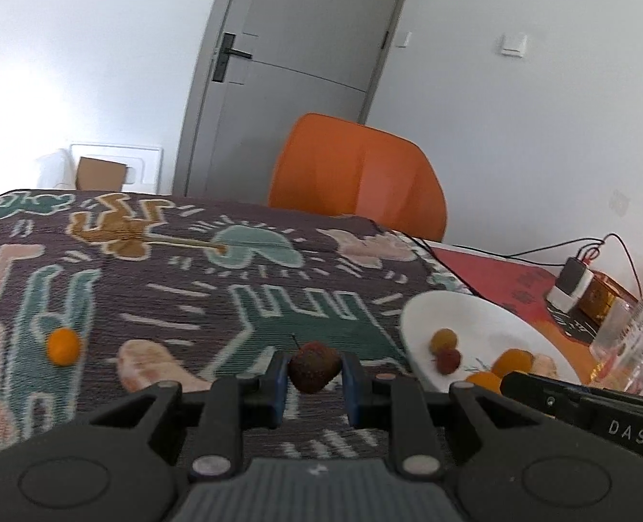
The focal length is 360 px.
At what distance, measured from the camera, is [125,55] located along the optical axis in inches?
47.83

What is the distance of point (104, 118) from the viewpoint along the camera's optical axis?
4.317 ft

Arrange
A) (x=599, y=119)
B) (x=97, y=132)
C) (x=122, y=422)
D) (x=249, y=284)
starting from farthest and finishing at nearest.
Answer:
(x=97, y=132)
(x=599, y=119)
(x=249, y=284)
(x=122, y=422)

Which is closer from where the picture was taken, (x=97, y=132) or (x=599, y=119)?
(x=599, y=119)

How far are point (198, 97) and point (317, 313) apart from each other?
146.6cm

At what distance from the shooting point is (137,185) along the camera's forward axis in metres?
1.498

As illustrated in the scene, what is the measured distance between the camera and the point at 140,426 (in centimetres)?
6.7

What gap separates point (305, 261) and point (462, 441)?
35.1 centimetres

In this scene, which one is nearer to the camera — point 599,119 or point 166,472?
point 166,472

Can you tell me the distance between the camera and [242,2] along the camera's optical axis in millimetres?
1275

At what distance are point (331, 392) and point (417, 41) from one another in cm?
166.4

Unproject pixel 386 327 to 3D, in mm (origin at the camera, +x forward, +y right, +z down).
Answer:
(345, 64, 65)

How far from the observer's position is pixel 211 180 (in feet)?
5.424

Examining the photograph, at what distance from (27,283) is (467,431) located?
0.332 metres

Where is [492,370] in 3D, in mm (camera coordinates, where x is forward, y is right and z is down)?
(290, 157, 99)

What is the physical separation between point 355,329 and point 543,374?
19.5 centimetres

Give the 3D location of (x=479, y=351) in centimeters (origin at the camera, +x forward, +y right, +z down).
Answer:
(34.3, 16.6, 9.3)

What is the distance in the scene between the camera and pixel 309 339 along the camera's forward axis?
29.5 centimetres

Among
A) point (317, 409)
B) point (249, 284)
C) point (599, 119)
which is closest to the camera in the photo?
point (317, 409)

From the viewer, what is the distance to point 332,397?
0.800 ft

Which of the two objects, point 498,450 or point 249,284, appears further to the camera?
point 249,284

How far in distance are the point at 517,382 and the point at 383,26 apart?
1.889 m

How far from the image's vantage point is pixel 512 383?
0.171m
